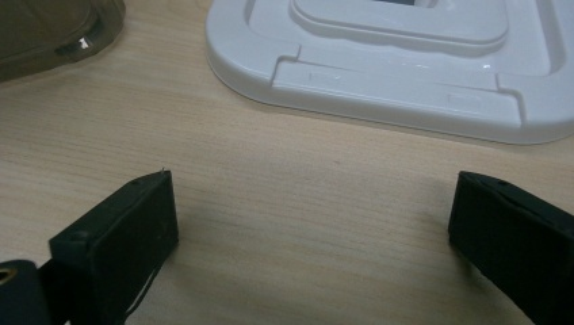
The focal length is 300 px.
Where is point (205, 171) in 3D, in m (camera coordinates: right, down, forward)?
(-0.030, 0.003, 0.108)

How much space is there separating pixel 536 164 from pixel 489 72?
0.040 meters

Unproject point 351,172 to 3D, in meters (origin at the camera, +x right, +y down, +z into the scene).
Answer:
(0.024, 0.004, 0.107)

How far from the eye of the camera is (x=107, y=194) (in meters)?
0.102

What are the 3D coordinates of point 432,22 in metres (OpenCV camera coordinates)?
(0.063, -0.061, 0.127)

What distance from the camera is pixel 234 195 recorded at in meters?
0.103

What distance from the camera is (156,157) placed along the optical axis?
0.362 ft

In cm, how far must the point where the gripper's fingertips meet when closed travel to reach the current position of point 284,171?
1.1

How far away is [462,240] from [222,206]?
0.244ft

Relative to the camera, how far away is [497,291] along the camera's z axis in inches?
3.50

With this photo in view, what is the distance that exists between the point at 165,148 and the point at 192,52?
0.170 ft

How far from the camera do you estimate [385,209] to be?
0.101 meters

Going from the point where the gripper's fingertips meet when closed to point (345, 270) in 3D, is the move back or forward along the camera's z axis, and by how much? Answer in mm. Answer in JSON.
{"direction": "back", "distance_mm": 21}

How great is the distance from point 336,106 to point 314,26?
1.61 inches

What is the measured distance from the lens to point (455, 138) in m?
0.114

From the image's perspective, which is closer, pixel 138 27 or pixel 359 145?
pixel 359 145

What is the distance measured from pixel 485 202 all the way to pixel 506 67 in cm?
8.4

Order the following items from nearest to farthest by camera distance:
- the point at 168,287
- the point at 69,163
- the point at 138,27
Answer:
1. the point at 168,287
2. the point at 69,163
3. the point at 138,27

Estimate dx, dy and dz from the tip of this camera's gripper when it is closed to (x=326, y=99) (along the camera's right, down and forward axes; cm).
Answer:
(0.7, -3.1, 0.1)

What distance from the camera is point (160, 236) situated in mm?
72

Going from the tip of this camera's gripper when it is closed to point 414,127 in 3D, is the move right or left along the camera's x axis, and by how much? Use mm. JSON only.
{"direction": "right", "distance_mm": 42}

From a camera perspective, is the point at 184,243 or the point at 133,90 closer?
the point at 184,243

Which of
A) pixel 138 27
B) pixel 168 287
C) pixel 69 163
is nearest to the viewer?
pixel 168 287

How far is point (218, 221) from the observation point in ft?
0.325

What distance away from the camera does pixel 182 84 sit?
127mm

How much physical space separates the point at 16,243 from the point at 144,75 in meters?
0.078

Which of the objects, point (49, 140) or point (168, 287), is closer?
point (168, 287)
